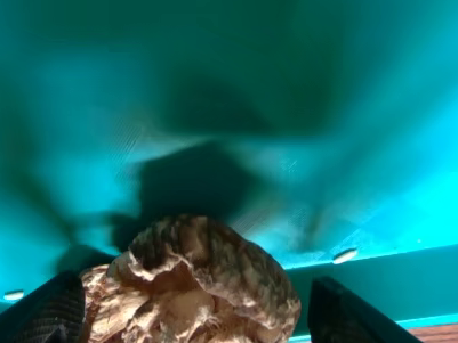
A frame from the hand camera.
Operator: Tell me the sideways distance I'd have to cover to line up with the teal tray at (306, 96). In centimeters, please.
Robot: Right: 2.2 centimeters
